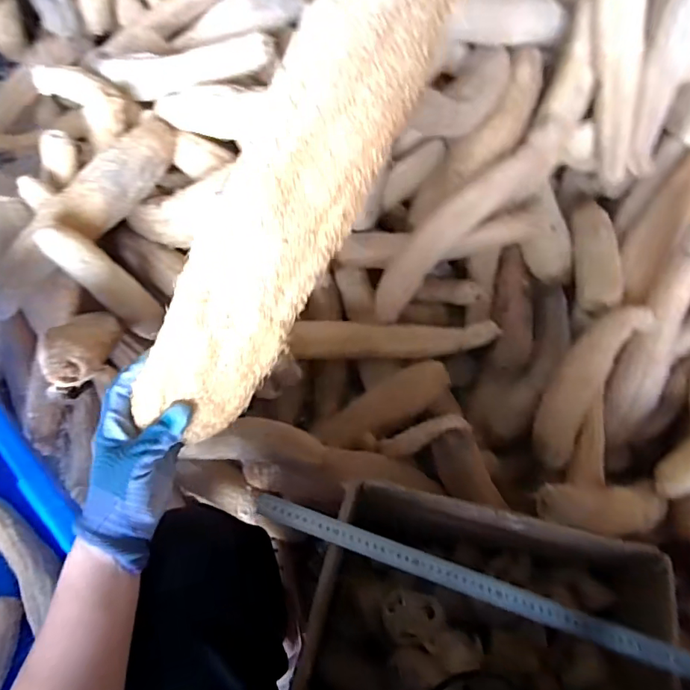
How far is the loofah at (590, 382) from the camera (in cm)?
80.9
